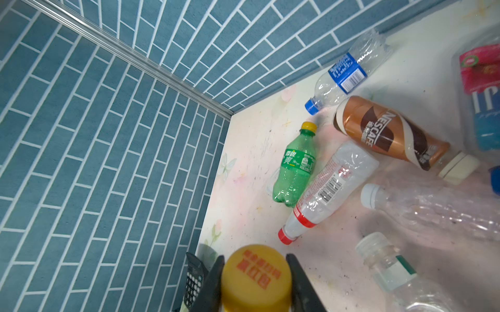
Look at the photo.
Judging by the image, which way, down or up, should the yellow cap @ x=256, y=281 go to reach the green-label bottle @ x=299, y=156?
Up.
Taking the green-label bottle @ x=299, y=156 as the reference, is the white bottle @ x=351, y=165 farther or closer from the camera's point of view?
Closer.
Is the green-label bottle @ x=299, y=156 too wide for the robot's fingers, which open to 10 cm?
No.
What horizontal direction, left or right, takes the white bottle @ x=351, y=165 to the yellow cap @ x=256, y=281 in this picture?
Left.
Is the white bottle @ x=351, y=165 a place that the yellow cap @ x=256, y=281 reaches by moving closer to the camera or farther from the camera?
Farther.
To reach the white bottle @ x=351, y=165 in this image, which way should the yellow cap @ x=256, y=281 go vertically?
Up.
